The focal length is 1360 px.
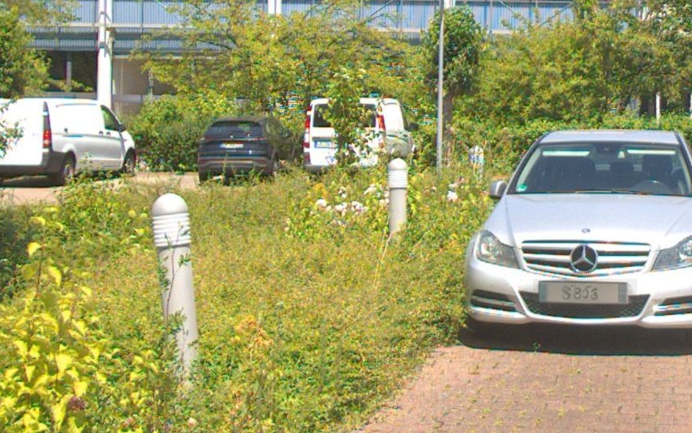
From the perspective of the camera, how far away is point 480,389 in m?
7.92

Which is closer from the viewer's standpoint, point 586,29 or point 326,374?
point 326,374

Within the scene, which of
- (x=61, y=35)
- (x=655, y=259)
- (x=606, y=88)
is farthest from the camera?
(x=61, y=35)

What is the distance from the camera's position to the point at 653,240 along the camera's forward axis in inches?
353

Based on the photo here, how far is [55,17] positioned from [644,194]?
3384cm

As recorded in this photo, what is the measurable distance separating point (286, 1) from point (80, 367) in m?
42.0

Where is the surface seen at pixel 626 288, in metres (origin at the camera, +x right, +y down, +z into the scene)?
(1.85, 0.46, 8.89)

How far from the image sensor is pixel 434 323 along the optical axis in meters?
9.61

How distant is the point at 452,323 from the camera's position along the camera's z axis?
31.9 ft

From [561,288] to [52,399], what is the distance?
4516 mm

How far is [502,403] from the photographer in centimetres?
763

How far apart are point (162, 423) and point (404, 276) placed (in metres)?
4.34

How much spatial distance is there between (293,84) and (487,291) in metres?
29.7

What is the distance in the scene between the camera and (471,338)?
9.73m

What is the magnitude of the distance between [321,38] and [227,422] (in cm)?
3051

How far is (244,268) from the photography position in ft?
31.8

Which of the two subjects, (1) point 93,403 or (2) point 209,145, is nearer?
(1) point 93,403

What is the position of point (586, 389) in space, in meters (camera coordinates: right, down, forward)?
(1.39, 0.96, 7.84)

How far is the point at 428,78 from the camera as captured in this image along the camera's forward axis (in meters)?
31.4

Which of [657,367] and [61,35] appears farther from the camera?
[61,35]

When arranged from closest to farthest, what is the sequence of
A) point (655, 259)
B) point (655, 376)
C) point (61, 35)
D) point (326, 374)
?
point (326, 374) → point (655, 376) → point (655, 259) → point (61, 35)

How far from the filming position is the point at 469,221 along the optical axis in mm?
11599

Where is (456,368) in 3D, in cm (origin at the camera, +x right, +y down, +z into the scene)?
(71, 92, 871)
